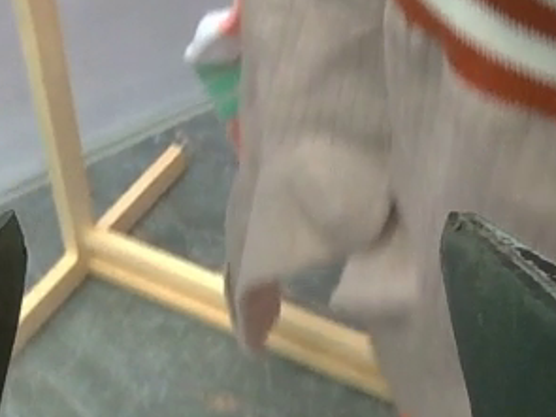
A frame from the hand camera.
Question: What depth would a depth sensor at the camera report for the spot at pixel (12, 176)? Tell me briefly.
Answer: About 28.2 inches.

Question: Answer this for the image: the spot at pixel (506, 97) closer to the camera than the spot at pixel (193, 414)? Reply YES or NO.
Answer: YES

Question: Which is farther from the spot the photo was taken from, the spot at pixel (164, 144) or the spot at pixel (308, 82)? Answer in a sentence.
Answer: The spot at pixel (164, 144), it's more distant.

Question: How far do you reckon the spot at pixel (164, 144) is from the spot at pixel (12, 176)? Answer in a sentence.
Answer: It comes to 5.5 inches.

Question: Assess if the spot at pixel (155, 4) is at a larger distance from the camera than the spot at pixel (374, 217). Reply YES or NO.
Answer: YES

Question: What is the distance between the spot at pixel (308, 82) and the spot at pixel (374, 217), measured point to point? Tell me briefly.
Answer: About 2.1 inches.

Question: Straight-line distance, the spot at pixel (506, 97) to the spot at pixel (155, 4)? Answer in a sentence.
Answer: I get 24.7 inches.

